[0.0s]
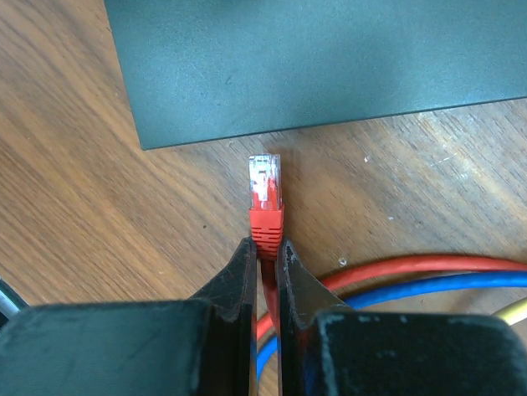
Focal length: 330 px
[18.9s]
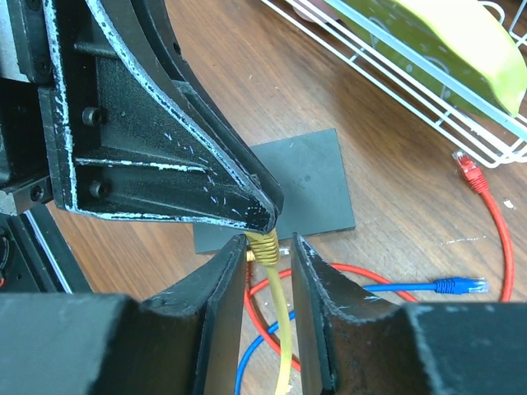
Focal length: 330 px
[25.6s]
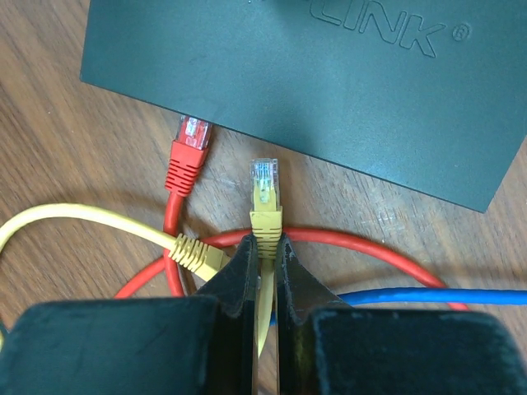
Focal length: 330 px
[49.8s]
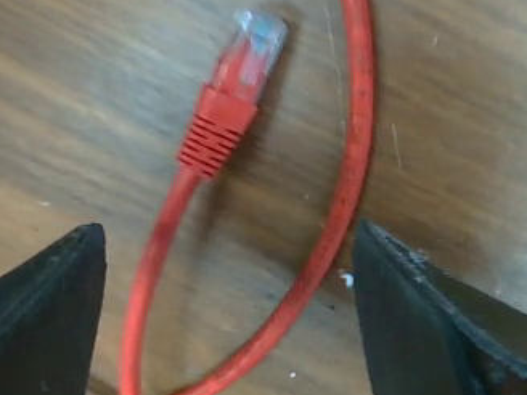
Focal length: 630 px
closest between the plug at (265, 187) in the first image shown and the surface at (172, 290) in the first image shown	the plug at (265, 187) in the first image shown
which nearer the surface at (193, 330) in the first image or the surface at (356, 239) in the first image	the surface at (193, 330) in the first image
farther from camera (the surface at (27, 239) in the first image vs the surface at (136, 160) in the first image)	the surface at (27, 239) in the first image
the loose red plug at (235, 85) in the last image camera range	15.7cm
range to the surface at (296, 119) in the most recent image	16.4cm
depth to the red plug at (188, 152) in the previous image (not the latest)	13.1cm
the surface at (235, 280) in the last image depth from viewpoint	18.5cm
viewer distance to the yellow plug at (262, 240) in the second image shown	15.1cm
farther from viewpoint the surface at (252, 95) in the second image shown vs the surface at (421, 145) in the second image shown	the surface at (252, 95) in the second image shown
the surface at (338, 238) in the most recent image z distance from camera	16.9cm
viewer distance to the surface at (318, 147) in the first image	13.5cm
